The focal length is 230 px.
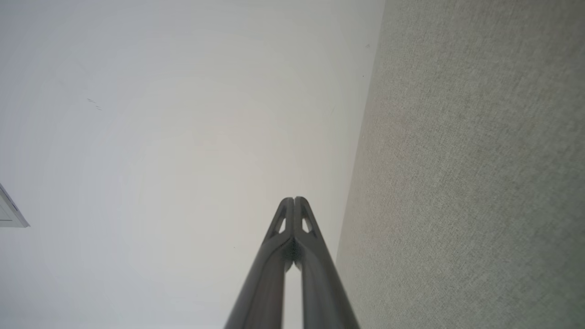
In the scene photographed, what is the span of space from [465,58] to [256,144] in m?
0.547

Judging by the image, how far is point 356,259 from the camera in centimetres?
39.0

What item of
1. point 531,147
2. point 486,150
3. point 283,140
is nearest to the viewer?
point 531,147

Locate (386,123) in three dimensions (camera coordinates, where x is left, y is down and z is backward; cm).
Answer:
(-11.4, -4.8, -27.4)

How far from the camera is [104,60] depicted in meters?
0.542

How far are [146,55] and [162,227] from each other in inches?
20.93

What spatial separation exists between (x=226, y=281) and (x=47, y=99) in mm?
811

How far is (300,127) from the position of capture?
627 mm

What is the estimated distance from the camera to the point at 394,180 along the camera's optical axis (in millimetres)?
251

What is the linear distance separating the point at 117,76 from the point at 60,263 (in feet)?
2.349

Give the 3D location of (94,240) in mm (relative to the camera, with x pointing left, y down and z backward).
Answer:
(695, 272, -777)

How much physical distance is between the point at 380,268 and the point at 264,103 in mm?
465

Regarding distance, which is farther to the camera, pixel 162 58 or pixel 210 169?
pixel 210 169

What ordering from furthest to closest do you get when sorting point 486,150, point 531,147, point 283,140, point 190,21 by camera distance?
1. point 283,140
2. point 190,21
3. point 486,150
4. point 531,147

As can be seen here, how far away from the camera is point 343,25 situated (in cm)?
50.6

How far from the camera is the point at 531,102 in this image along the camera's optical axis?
0.112 meters

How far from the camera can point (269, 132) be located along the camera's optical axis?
637 mm

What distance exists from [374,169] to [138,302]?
4.073ft

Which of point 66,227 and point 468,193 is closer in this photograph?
point 468,193

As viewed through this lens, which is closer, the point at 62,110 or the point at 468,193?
the point at 468,193

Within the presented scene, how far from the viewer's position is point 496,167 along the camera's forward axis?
0.133 m

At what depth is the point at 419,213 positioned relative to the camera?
0.677 feet

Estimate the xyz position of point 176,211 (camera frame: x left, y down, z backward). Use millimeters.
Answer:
(372, 155, -731)
